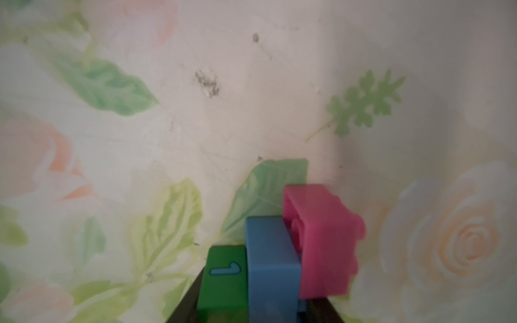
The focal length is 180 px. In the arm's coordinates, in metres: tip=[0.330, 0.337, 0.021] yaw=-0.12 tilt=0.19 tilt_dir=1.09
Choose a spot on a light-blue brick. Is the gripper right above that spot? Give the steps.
Light-blue brick: pixel (271, 265)
Going straight down, the gripper lands at: (253, 255)
Error right in the image ≈ 0.005 m
Error up in the image ≈ 0.026 m, after correcting for the viewing angle (in raw pixels, the point is below the landing spot)
Image right, in the arm's axes = (cos(yaw), sin(yaw)) = (cos(-0.12), sin(-0.12)) = (0.993, -0.120)
Image up, in the arm's axes = (-sin(yaw), cos(yaw)) = (0.120, 0.993)
Move = error right * image right + error up * image up = 0.005 * (0.993, -0.120) + 0.026 * (0.120, 0.993) = (0.008, 0.025) m
New position = tip + move = (0.330, 0.337) + (0.008, 0.025) = (0.338, 0.362) m
Length of the move = sqrt(0.008^2 + 0.025^2) = 0.026 m
Lined up (within 0.02 m)? 0.026 >= 0.02, so no
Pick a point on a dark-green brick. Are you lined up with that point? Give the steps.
Dark-green brick: pixel (224, 276)
Going straight down, the gripper lands at: (253, 255)
Error right in the image ≈ -0.014 m
Error up in the image ≈ 0.011 m, after correcting for the viewing angle (in raw pixels, the point is below the landing spot)
Image right, in the arm's axes = (cos(yaw), sin(yaw)) = (cos(-0.12), sin(-0.12)) = (0.993, -0.120)
Image up, in the arm's axes = (-sin(yaw), cos(yaw)) = (0.120, 0.993)
Move = error right * image right + error up * image up = -0.014 * (0.993, -0.120) + 0.011 * (0.120, 0.993) = (-0.013, 0.013) m
New position = tip + move = (0.330, 0.337) + (-0.013, 0.013) = (0.317, 0.350) m
Length of the move = sqrt((-0.013)^2 + 0.013^2) = 0.018 m
Lined up (within 0.02 m)? 0.018 < 0.02, so yes
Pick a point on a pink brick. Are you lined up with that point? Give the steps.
Pink brick: pixel (321, 241)
Going straight down, the gripper lands at: (253, 255)
Error right in the image ≈ 0.023 m
Error up in the image ≈ 0.034 m
Image right, in the arm's axes = (cos(yaw), sin(yaw)) = (cos(-0.12), sin(-0.12)) = (0.993, -0.120)
Image up, in the arm's axes = (-sin(yaw), cos(yaw)) = (0.120, 0.993)
Move = error right * image right + error up * image up = 0.023 * (0.993, -0.120) + 0.034 * (0.120, 0.993) = (0.027, 0.031) m
New position = tip + move = (0.330, 0.337) + (0.027, 0.031) = (0.357, 0.368) m
Length of the move = sqrt(0.027^2 + 0.031^2) = 0.041 m
Lined up (within 0.02 m)? 0.041 >= 0.02, so no
